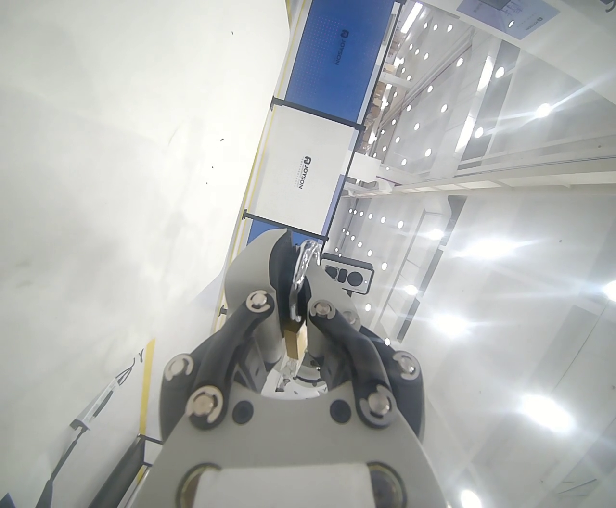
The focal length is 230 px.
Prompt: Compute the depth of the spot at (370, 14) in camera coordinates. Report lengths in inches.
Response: Approximately 91.7in.

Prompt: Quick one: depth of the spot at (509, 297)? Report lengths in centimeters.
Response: Approximately 298.0cm.

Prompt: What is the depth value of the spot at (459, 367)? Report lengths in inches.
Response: Approximately 139.4in.

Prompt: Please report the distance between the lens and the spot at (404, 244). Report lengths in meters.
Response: Approximately 5.899m.

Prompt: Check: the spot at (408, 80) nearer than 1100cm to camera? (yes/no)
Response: Yes.

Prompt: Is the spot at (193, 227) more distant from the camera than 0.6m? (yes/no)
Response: No.

